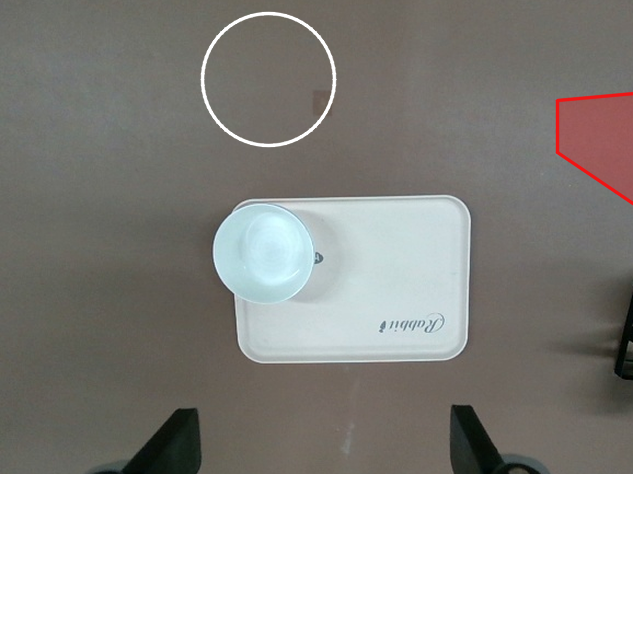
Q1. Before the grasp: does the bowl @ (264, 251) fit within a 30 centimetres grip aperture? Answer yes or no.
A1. Yes

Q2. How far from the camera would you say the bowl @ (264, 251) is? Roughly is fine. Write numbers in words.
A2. Fifty-four centimetres

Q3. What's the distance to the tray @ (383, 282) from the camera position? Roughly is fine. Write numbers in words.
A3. Fifty-six centimetres

